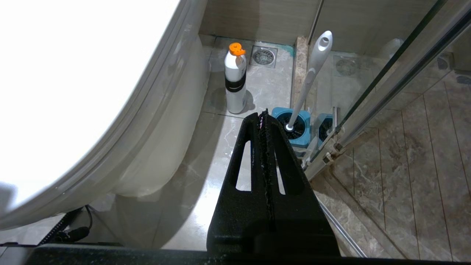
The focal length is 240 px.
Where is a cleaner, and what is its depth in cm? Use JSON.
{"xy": [235, 82], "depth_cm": 64.9}
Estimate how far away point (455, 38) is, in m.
0.177
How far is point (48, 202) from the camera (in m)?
0.300
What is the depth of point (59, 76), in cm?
32.5
